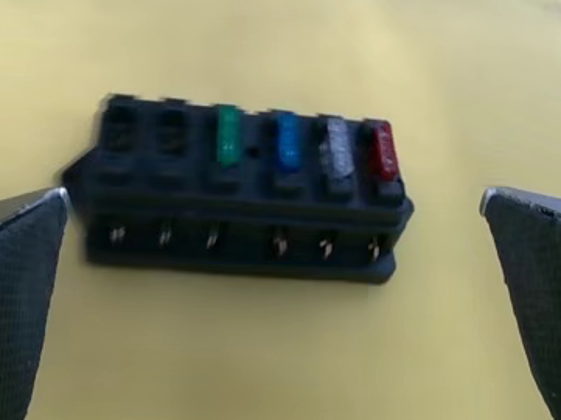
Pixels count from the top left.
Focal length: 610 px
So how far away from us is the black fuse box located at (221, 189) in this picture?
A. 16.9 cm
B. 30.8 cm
A. 16.9 cm
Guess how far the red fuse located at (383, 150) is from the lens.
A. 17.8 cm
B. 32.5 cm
A. 17.8 cm
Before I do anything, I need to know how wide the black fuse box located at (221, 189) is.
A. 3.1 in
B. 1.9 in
B. 1.9 in
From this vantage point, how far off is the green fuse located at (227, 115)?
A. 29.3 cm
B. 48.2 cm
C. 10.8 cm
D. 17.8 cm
D. 17.8 cm
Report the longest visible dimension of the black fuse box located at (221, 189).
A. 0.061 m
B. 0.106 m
B. 0.106 m
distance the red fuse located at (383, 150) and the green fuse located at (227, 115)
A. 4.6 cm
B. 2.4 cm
A. 4.6 cm
